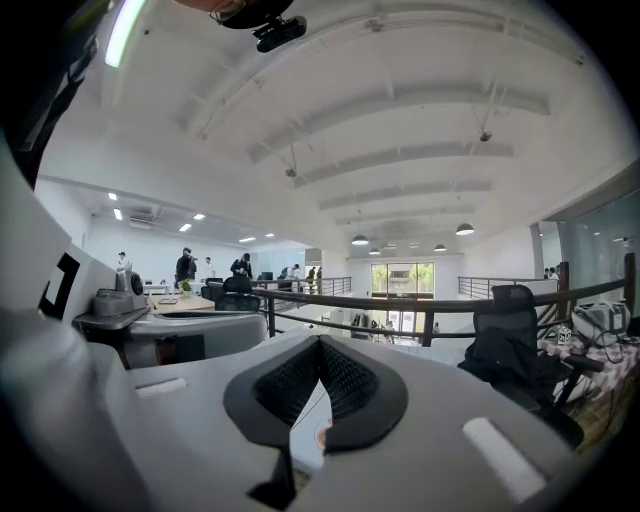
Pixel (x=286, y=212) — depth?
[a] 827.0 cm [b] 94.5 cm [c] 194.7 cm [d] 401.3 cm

d

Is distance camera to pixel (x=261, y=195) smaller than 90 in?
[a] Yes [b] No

b

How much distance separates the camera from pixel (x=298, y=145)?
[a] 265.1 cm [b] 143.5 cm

a

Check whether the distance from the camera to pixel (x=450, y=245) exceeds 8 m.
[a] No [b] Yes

a

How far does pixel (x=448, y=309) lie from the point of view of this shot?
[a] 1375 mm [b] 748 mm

b

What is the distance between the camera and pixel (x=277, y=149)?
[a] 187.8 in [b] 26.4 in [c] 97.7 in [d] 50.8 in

c

